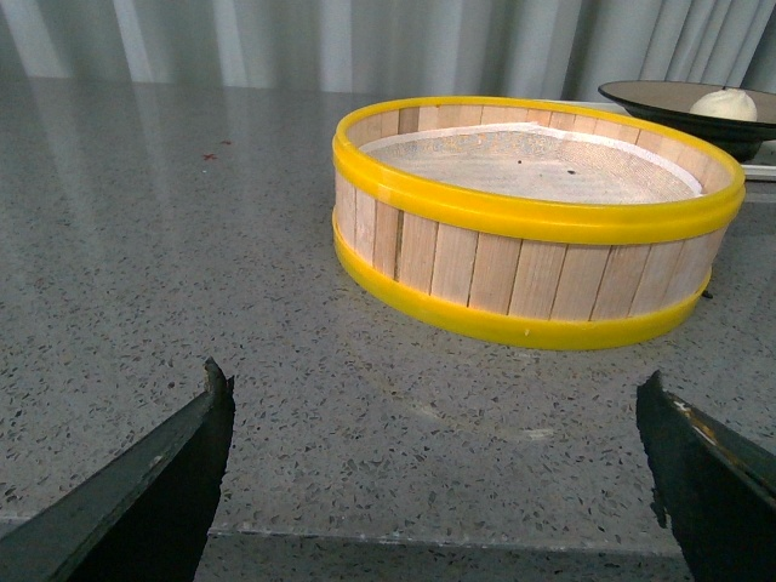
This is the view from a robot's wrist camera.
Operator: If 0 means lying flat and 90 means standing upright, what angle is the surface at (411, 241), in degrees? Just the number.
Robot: 88
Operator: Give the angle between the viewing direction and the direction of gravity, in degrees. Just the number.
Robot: 58
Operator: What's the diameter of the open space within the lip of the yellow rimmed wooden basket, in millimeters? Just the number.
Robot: 214
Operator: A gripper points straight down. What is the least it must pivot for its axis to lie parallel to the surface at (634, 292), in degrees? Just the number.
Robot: 2
